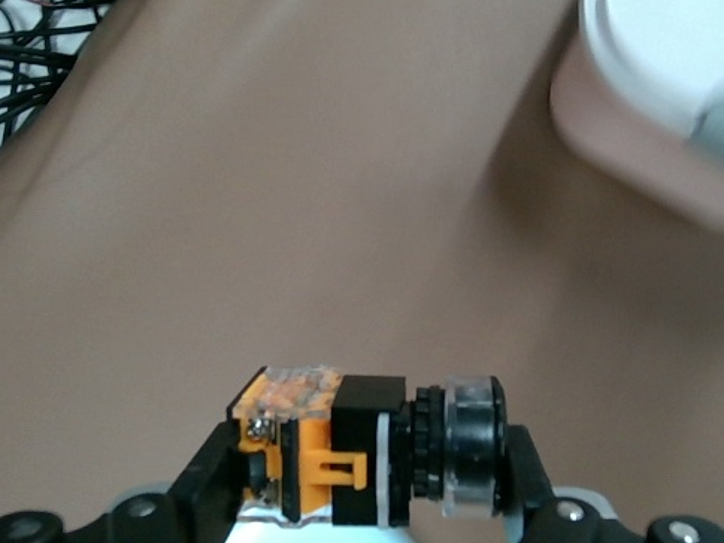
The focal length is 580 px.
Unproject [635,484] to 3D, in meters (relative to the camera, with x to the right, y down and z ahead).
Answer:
(0.200, 0.156, 0.412)

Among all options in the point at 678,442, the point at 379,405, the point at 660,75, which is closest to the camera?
the point at 379,405

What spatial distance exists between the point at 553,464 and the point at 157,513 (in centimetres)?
36.0

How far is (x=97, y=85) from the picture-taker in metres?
0.44

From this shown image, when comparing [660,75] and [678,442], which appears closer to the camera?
[660,75]

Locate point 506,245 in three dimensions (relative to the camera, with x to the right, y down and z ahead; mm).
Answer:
(110, -20, 431)

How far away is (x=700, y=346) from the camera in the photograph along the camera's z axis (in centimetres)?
42.3

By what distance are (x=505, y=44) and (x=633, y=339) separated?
0.25 meters

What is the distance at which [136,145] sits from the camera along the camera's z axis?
43.7 cm

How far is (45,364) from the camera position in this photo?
1.380 feet

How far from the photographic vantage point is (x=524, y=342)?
0.42 m

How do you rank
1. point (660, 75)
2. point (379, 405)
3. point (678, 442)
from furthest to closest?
1. point (678, 442)
2. point (660, 75)
3. point (379, 405)

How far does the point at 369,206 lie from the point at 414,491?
312 mm

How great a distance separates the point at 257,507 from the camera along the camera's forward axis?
0.462ft

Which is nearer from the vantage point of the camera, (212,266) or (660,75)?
(660,75)

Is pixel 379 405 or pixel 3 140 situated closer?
pixel 379 405

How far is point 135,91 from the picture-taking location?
44.1 centimetres

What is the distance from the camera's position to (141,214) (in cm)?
43.2

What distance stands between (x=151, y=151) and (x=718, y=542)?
1.395 ft

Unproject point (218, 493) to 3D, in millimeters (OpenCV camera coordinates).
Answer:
(-33, 51, 138)

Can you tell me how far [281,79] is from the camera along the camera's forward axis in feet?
1.46

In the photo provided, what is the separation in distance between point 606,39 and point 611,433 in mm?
278

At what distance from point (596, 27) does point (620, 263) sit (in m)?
0.20
